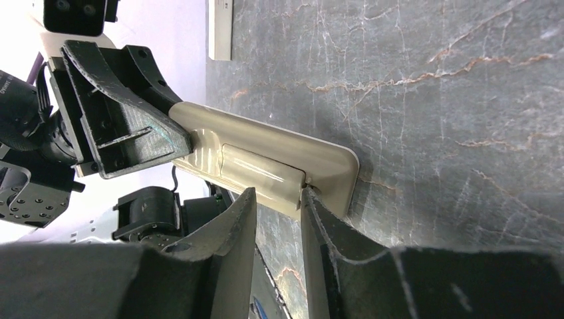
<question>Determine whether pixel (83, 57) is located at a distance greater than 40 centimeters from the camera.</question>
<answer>No.</answer>
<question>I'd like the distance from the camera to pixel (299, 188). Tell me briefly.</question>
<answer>Depth: 15.1 centimeters.</answer>
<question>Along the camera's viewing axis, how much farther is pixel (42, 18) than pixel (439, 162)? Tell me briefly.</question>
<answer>Depth difference is 9.6 centimeters.</answer>
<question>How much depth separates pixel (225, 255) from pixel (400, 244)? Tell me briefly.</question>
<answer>Pixel (400, 244) sits 6.4 centimeters further back.</answer>
